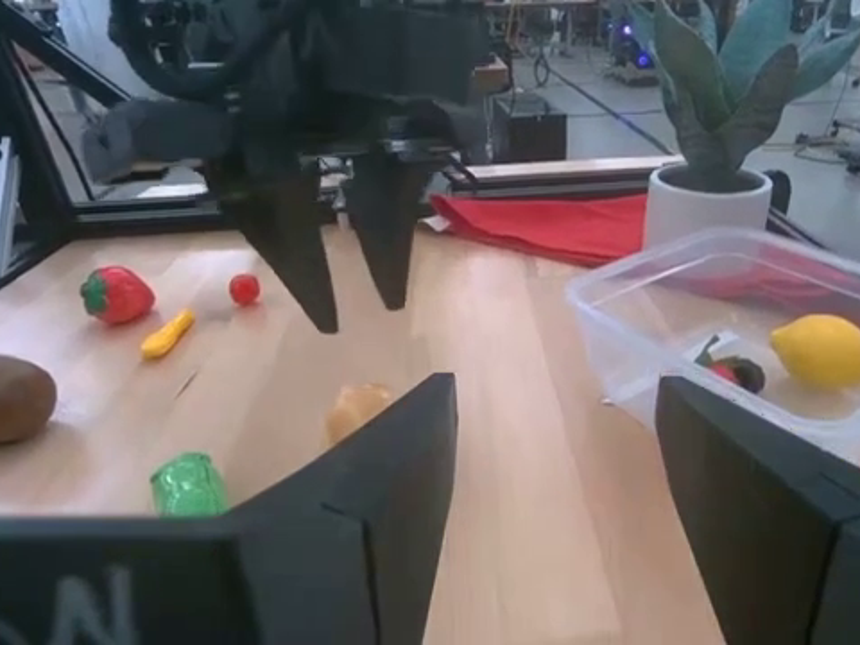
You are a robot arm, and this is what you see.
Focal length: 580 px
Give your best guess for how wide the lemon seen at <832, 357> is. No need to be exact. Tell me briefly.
About 50mm across.
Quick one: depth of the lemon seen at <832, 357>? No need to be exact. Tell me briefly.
334mm.
